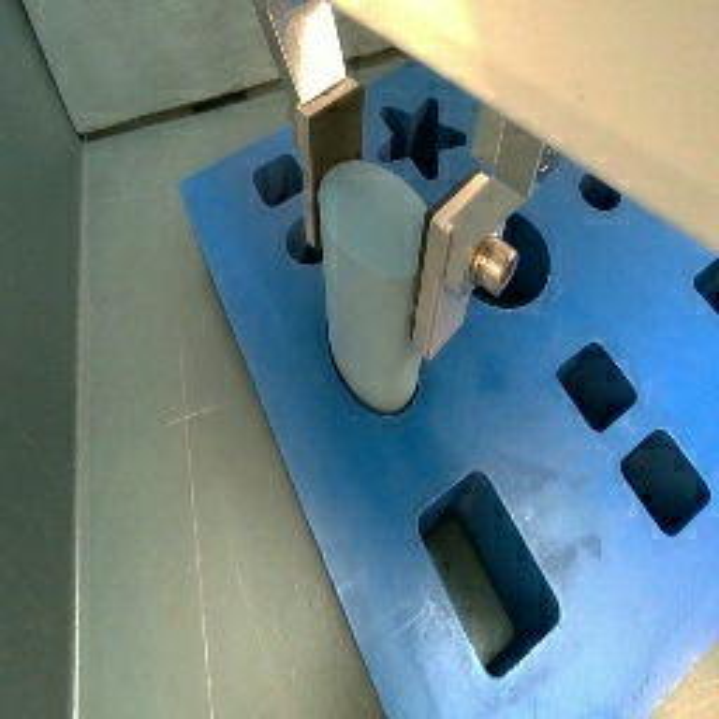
<question>If I'm looking through this camera, how far away is the peg at x=366, y=285? Answer in mm.</question>
<answer>126 mm</answer>
<question>If I'm looking through this camera, how far away is the spot at pixel x=102, y=209? Answer in mm.</question>
<answer>282 mm</answer>
<question>If I'm looking through this camera, how far away is the spot at pixel x=209, y=450? Answer in mm.</question>
<answer>218 mm</answer>
<question>If I'm looking through this camera, how far away is the spot at pixel x=116, y=153? Answer in mm.</question>
<answer>302 mm</answer>
<question>If I'm looking through this camera, how far away is the spot at pixel x=641, y=467? Answer in mm.</question>
<answer>174 mm</answer>
<question>If I'm looking through this camera, how far away is the spot at pixel x=683, y=579? Answer in mm.</question>
<answer>142 mm</answer>
<question>Camera-to-spot at pixel x=287, y=405 range? Answer in mm.</question>
<answer>171 mm</answer>
